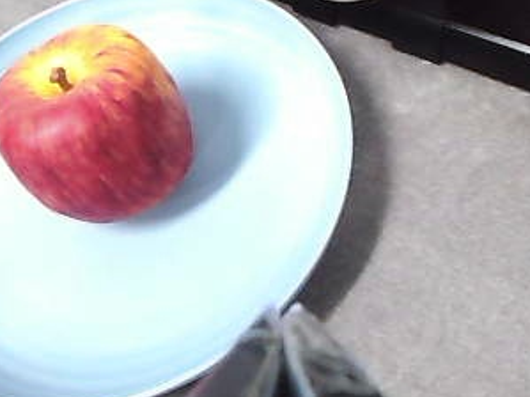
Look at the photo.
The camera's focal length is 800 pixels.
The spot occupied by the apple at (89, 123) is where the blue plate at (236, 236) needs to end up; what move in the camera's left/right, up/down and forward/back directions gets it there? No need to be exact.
Left: 49 mm, up: 42 mm and back: 36 mm.
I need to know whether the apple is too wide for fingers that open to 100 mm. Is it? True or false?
False.
